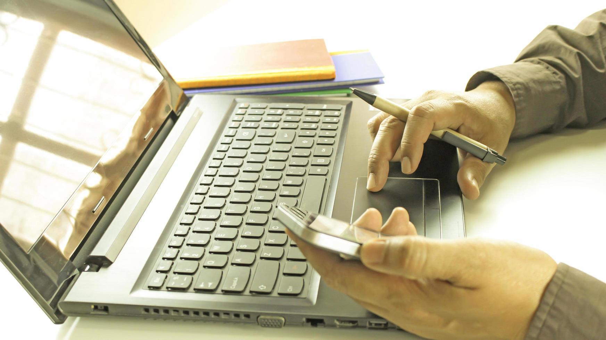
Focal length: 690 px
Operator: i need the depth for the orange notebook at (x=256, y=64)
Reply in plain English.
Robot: The orange notebook at (x=256, y=64) lies at roughly 33.4 inches from the camera.
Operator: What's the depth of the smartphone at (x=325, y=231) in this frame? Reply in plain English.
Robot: In this image, the depth of the smartphone at (x=325, y=231) is roughly 18.5 inches.
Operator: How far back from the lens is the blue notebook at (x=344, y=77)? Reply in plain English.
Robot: From the lens, the blue notebook at (x=344, y=77) is about 32.3 inches away.
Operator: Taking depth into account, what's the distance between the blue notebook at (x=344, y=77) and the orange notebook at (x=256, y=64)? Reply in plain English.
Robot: The distance from the blue notebook at (x=344, y=77) to the orange notebook at (x=256, y=64) is 4.4 inches.
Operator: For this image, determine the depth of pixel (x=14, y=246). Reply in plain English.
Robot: Pixel (x=14, y=246) has a depth from the camera of 21.2 inches.
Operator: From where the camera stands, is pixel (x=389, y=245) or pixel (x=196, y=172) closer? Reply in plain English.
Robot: Of the two, pixel (x=389, y=245) and pixel (x=196, y=172), the one nearest the camera is pixel (x=389, y=245).
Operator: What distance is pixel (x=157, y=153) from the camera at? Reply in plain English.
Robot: Pixel (x=157, y=153) has a depth from the camera of 27.9 inches.
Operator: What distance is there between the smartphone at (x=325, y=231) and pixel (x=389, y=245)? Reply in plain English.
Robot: From the smartphone at (x=325, y=231) to pixel (x=389, y=245) it is 1.8 inches.
